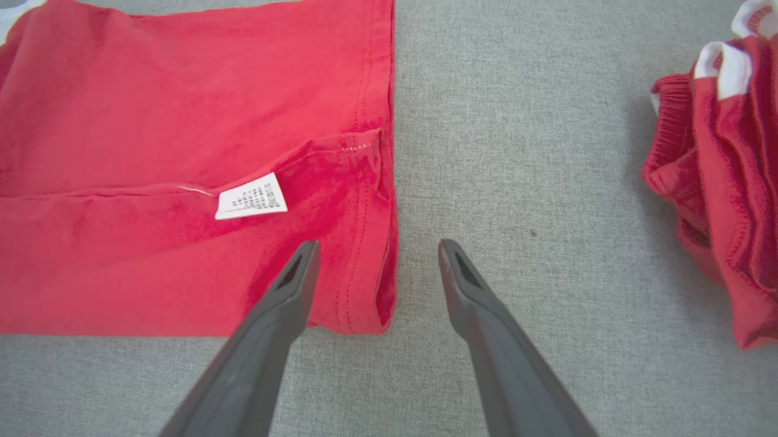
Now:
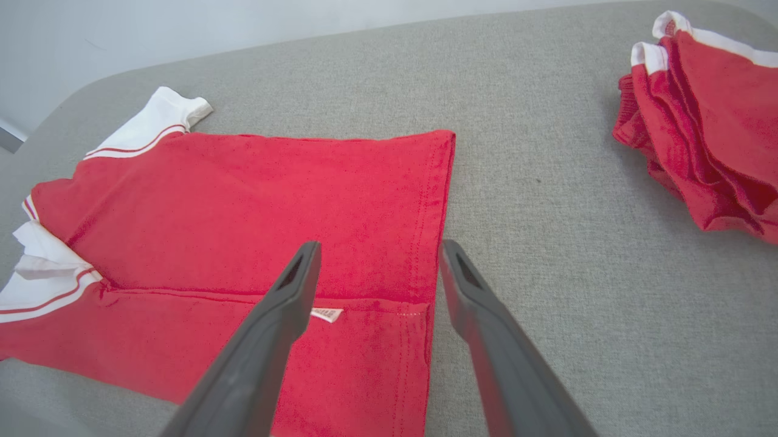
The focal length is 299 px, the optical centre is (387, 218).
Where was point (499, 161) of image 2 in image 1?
[482, 195]
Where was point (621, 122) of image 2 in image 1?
[659, 160]
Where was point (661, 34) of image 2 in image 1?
[744, 30]
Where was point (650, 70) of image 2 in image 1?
[724, 92]
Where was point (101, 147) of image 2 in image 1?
out of view
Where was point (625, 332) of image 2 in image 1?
out of view
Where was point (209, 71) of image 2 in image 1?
out of view
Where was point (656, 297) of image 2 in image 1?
[658, 411]
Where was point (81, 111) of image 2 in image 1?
out of view
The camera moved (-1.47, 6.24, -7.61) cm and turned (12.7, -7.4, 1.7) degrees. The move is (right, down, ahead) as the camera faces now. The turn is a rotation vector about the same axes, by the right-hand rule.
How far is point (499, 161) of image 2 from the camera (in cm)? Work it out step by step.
In image 1: (482, 195)
Lens distortion: small
Corrected for the turn = (482, 195) rotated by (-12.7, 7.4, -1.7) degrees = (528, 259)
Shift in y = 259 - 161 = 98 px
Pixels from centre = 259 - 218 = 41 px
Depth = (focal length * move down - pixels from centre * move ahead) / shift = (299 * 6.24 - 41 * (-7.61)) / 98 = (1865.76 - (-312.01)) / 98 = 2177.77 / 98 = 22.2 cm
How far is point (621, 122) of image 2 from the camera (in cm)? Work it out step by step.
In image 1: (659, 160)
Lens distortion: too large to triangulate
Depth by eye: about 20.3 cm
